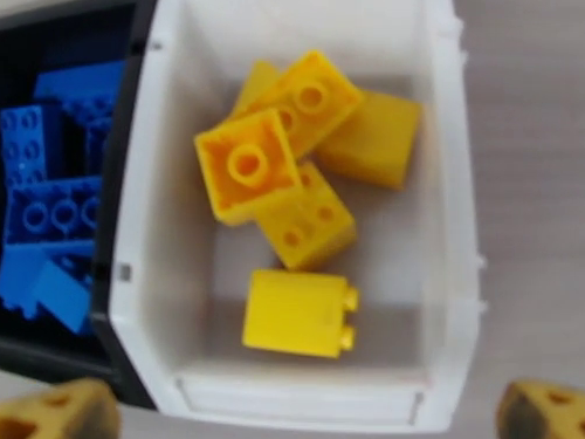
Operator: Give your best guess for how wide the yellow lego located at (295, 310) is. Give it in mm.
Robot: 38
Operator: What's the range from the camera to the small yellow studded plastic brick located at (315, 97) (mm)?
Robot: 205
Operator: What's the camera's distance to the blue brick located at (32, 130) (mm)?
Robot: 223
